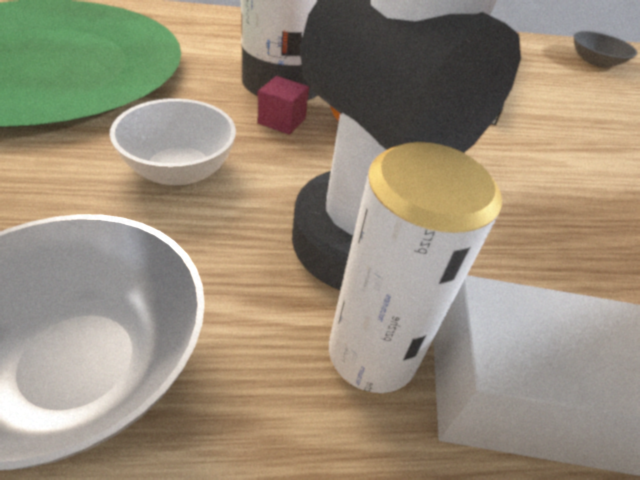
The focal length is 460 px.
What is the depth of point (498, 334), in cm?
22.5
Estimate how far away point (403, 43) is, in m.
0.202
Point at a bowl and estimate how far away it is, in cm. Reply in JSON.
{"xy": [173, 140], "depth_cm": 38.9}
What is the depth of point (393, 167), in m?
0.181
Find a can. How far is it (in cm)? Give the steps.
Position in the image: (408, 260)
Opposite edges: (352, 242), (455, 293)
Size in pixels = sqrt((455 - 352)**2 + (293 - 242)**2) = 115 px
Real size ~ 4.9 cm
Depth = focal length * real size / size in pixels = 460 * 4.9 / 115 = 19.6 cm
